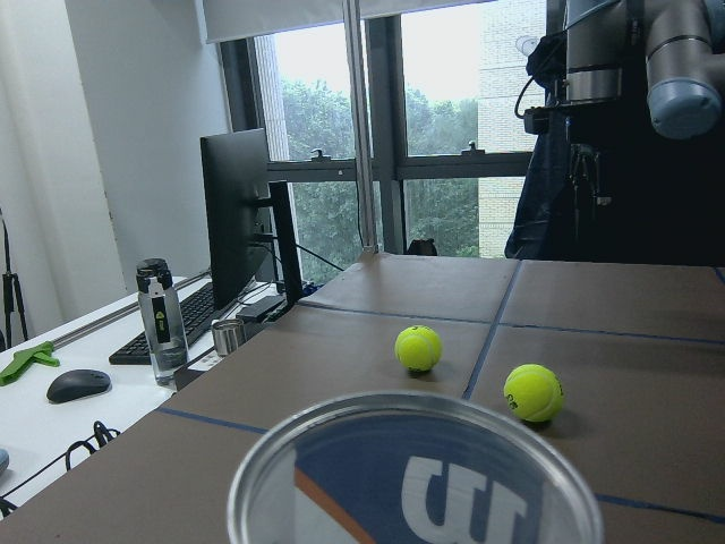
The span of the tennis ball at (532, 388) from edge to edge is 68 mm.
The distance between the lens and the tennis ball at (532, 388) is 614 mm.
